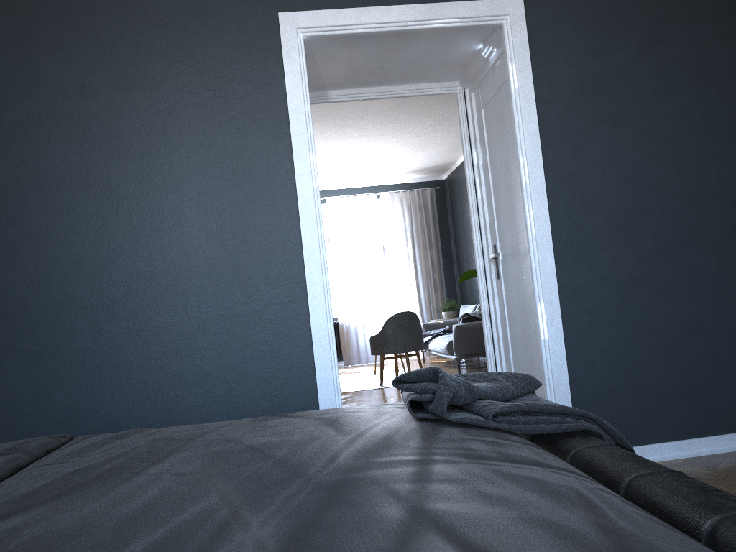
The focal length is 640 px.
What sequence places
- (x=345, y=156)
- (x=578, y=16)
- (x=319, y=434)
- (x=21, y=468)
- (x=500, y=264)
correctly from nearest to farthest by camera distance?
(x=319, y=434), (x=21, y=468), (x=578, y=16), (x=500, y=264), (x=345, y=156)

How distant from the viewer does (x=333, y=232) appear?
34.4 ft

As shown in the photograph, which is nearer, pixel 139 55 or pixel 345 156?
pixel 139 55

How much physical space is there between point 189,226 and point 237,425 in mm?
1528

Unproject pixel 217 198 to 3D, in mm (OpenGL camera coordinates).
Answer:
(-689, 400, -2914)

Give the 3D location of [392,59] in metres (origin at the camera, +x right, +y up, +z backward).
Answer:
(0.14, 1.26, -3.53)

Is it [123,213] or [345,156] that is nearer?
[123,213]

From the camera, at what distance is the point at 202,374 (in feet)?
9.41

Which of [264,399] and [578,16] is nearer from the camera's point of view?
[264,399]

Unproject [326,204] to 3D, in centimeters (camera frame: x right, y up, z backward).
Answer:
(-70, 138, -1076)

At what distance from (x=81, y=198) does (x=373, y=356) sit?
25.6ft

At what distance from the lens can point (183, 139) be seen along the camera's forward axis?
2912mm

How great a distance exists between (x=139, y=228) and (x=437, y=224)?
813 cm

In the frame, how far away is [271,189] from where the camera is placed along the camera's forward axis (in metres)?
2.94

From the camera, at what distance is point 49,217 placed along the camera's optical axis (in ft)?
9.32

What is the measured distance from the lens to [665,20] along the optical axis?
10.4 feet

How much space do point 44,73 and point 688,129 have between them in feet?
10.0

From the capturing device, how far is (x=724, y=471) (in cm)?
277

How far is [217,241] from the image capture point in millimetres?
2903

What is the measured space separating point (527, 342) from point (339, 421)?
2274 millimetres

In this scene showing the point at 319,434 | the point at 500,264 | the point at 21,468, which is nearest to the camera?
the point at 319,434

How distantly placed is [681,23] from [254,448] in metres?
3.10

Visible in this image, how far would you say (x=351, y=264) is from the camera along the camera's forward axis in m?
10.5
